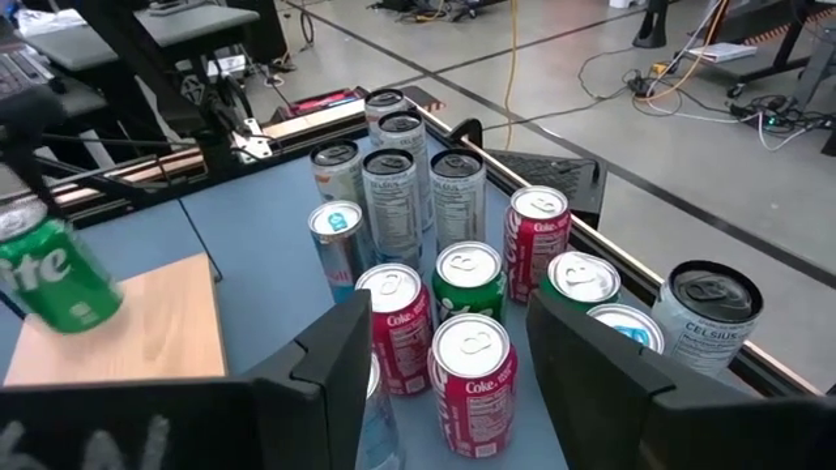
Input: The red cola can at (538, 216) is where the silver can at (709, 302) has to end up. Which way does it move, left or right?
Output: left
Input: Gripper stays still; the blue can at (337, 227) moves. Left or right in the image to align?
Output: right
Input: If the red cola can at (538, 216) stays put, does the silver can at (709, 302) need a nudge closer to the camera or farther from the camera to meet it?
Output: farther
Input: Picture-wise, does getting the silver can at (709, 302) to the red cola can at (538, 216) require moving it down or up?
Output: up
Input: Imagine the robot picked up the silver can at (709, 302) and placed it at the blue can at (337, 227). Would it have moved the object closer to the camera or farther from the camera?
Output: farther
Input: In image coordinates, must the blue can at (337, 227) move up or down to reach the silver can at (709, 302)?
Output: down
